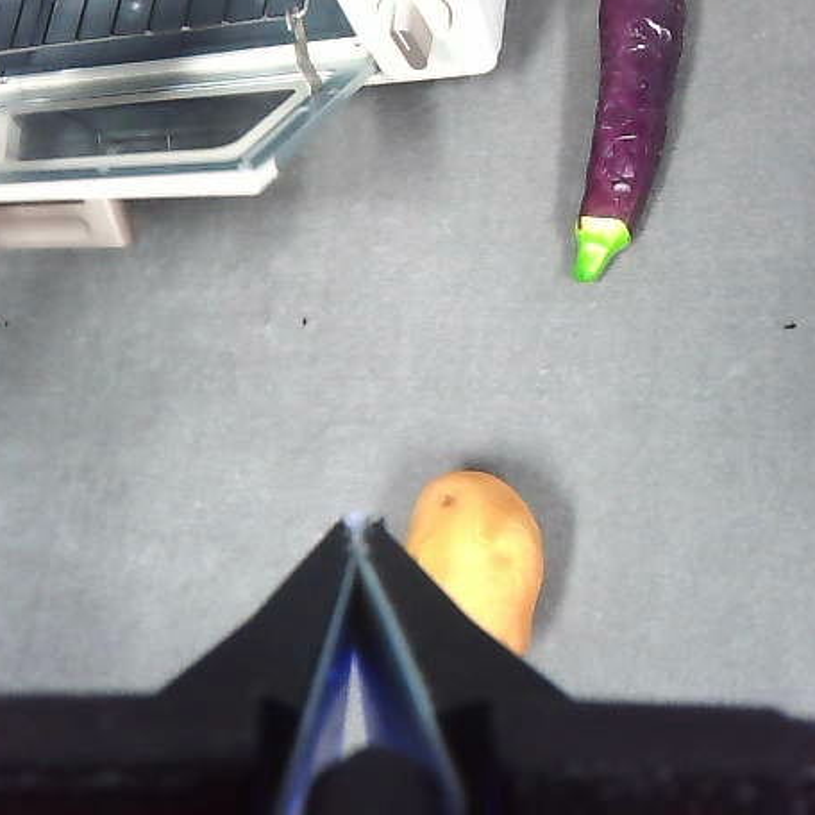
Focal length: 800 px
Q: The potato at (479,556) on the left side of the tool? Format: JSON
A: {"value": false}
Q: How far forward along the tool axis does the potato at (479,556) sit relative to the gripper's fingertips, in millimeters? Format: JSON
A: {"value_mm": 180}
